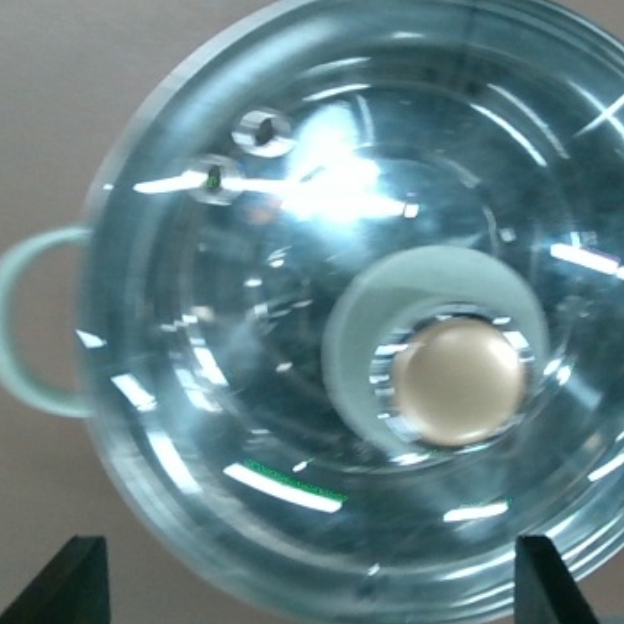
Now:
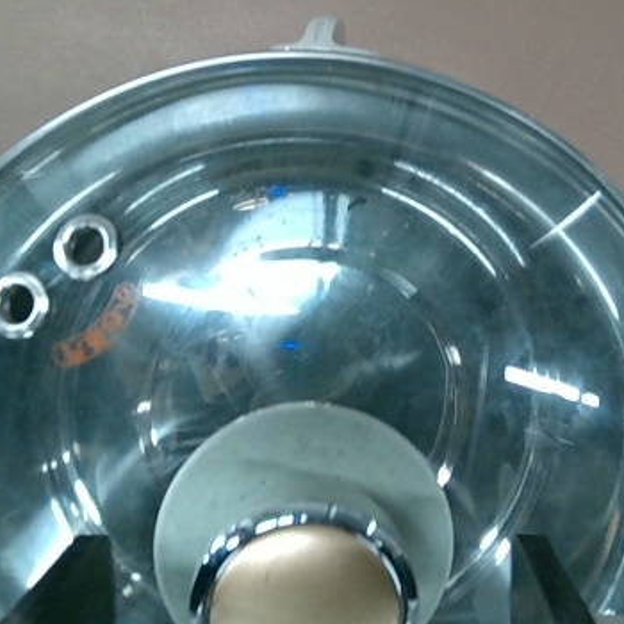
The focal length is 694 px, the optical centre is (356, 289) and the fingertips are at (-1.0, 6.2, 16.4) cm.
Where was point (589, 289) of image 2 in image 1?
out of view
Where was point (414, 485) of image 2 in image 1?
[518, 303]
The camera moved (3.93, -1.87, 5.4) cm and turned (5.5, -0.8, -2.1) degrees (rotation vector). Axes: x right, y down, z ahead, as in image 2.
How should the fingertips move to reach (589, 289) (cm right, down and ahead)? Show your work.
In image 1: out of view, so can't triangulate
Estimated depth ≈ 19.0 cm
Right of the camera = (x - centre x) × depth / focal length = (589 - 356) × 19.0 / 694 = 6.4 cm
Down from the camera = (y - centre y) × depth / focal length = (289 - 289) × 19.0 / 694 = 0.0 cm
From the fingertips = (right, down, depth) - fingertips = (6.4, 0.0, 19.0) - (-1.0, 6.2, 16.4) = (7.4, -6.2, 2.6) cm
Between the fingers? no
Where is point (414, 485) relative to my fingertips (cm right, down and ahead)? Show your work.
In image 1: (518, 303)
Lens distortion: small
Corrected for the turn = (518, 303) rotated by (-5.5, 0.8, 2.1) degrees = (528, 376)
Parallax in x = 528 - 414 = 114 px
Pixels from centre = 528 - 356 = 172 px
Depth = (focal length × move right - pixels from centre × move ahead) / parallax = (694 × 3.93 - 172 × 5.4) / 114 = (2727.42 - 928.8) / 114 = 1798.62 / 114 = 15.8 cm
Right of the camera = (x - centre x) × depth / focal length = (414 - 356) × 15.8 / 694 = 1.3 cm
Down from the camera = (y - centre y) × depth / focal length = (485 - 289) × 15.8 / 694 = 4.5 cm
From the fingertips = (right, down, depth) - fingertips = (1.3, 4.5, 15.8) - (-1.0, 6.2, 16.4) = (2.3, -1.7, -0.6) cm
Between the fingers? maybe
